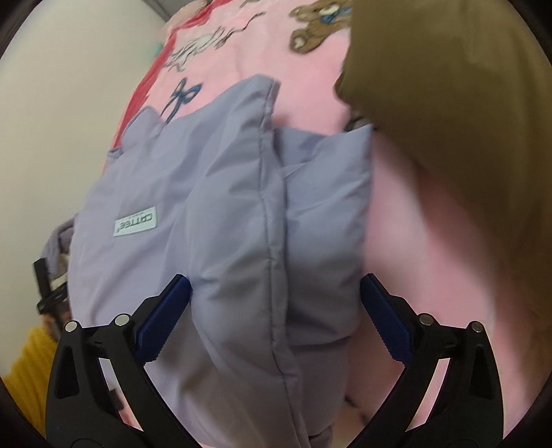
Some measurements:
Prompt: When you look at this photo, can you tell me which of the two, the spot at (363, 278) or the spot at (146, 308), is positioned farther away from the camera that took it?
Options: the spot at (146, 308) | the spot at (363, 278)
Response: the spot at (363, 278)

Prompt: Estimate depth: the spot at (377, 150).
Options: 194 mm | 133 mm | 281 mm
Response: 133 mm

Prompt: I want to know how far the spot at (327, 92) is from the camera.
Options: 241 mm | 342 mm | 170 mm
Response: 170 mm

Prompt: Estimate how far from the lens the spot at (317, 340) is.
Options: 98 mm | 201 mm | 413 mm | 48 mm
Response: 98 mm

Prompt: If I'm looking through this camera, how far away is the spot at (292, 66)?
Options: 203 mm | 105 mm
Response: 203 mm

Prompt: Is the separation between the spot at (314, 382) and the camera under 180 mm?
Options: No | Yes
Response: Yes

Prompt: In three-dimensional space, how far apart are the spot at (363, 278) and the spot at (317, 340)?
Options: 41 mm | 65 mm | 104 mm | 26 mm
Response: 41 mm

